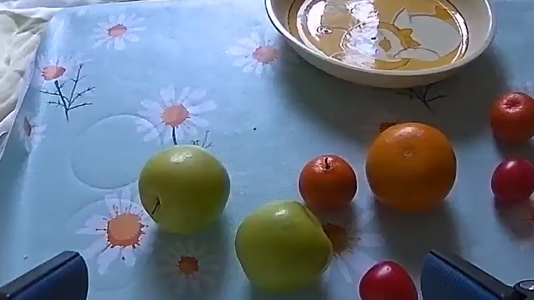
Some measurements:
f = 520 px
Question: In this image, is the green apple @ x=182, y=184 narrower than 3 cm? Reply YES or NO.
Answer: NO

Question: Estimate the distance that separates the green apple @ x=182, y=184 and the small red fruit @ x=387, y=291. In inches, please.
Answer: 5

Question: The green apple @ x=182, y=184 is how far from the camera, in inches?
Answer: 12

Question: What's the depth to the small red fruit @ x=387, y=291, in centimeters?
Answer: 27

